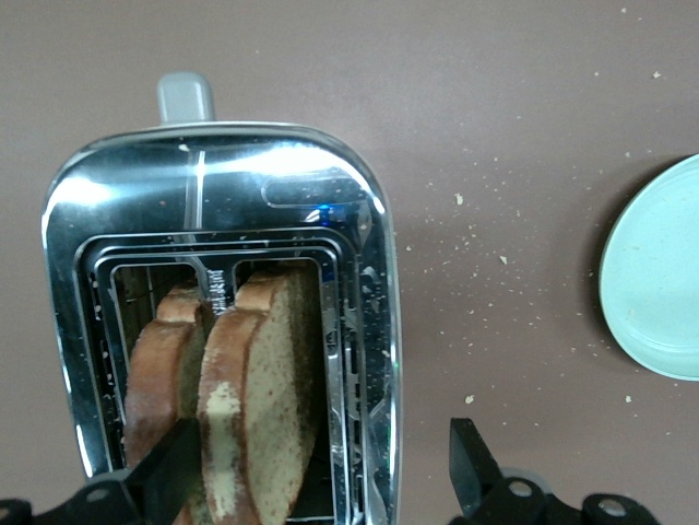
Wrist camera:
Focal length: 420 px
If the robot turned its wrist camera as little as possible so that the toaster just slipped out of view, would it turn left or right?
=> Right.
Which side should I shove the toaster from, left or right, so it slides out of the frame across the more distant side edge?
=> Left.
